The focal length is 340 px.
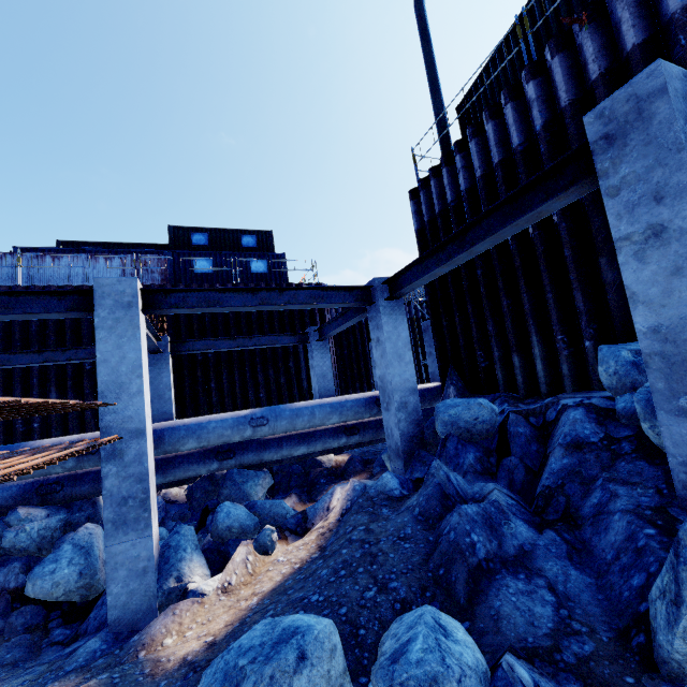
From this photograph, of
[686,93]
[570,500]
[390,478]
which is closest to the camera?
[686,93]

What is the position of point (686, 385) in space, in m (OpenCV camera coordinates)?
(2.73, 0.34, 2.73)

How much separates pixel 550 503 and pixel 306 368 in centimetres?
1336

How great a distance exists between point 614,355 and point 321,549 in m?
4.93

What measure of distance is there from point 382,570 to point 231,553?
388cm

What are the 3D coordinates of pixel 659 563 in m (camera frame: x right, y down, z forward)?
(2.22, 1.54, 2.41)

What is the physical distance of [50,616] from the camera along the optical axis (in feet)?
18.0

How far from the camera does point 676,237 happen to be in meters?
2.72

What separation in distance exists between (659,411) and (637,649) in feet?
5.74

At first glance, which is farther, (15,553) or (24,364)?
(24,364)

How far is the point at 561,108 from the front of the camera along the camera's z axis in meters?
5.88

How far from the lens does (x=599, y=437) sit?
4.04m

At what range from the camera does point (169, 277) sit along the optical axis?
17.2 metres

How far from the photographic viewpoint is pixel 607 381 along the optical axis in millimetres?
4754

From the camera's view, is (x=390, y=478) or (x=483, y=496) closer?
(x=483, y=496)

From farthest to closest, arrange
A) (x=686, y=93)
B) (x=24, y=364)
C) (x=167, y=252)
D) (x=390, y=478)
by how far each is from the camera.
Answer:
1. (x=167, y=252)
2. (x=24, y=364)
3. (x=390, y=478)
4. (x=686, y=93)

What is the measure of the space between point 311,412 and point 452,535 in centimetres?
525

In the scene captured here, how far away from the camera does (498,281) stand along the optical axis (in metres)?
7.34

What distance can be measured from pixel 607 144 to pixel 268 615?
5606 mm

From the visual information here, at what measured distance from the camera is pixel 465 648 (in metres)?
1.94

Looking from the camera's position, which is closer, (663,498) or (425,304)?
(663,498)

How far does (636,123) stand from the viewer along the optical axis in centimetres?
290

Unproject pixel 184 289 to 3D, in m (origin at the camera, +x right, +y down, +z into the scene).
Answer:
(-2.78, -0.95, 6.00)
